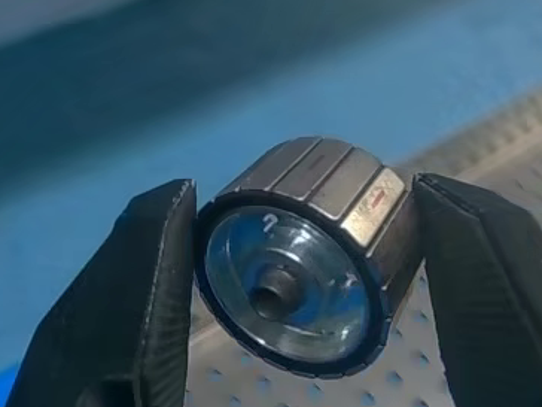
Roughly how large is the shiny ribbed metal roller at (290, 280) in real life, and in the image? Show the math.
Actual size ≈ 4.2 cm
Edge pixels: (258, 355), (350, 145)
Size in pixels = √((350 - 258)² + (355 - 145)²) = 229 px
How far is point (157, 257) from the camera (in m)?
0.07
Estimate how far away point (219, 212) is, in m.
0.10
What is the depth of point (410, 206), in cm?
10.2
